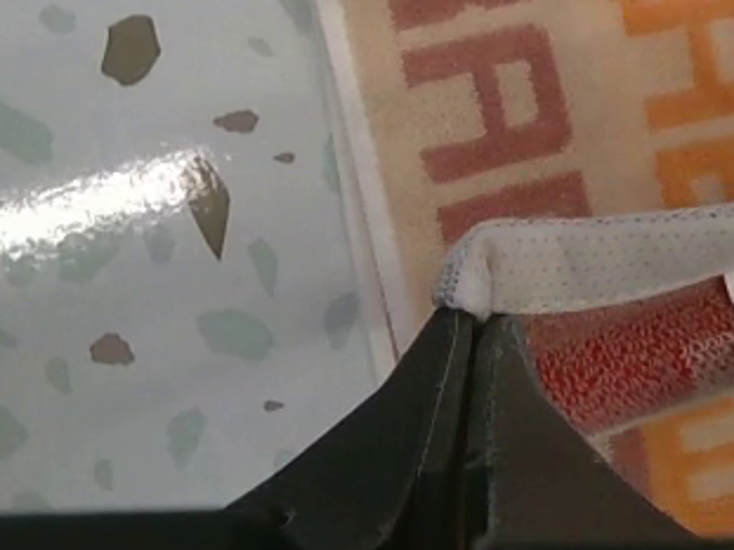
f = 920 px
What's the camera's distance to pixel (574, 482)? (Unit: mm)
About 81 mm.
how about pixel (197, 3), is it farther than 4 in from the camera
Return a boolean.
True
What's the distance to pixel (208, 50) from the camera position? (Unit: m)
0.251 m, roughly.
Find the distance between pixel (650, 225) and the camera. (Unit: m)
Around 0.149 m.
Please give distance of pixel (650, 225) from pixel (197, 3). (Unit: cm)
I'd say 15.1 cm.
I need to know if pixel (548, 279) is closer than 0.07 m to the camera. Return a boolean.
False
